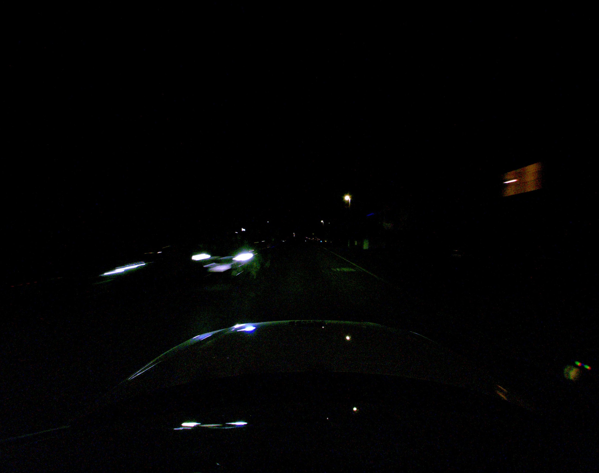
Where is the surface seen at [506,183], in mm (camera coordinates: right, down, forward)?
(11311, -2861, 12513)

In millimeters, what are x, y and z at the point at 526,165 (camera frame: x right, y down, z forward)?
(9810, -3049, 9882)

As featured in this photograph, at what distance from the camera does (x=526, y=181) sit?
389 inches

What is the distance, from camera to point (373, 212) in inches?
1133

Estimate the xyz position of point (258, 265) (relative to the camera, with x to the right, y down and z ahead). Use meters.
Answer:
(-1.70, 1.11, 8.37)

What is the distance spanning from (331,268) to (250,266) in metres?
4.04

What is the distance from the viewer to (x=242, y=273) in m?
7.83

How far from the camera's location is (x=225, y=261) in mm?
7564

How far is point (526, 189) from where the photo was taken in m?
9.90

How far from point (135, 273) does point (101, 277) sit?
3.15 feet

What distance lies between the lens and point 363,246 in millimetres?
26156

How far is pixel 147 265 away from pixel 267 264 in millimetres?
5239

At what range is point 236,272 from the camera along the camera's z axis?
7.67 m

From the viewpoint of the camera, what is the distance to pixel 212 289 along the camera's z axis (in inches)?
260

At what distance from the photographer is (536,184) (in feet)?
31.2
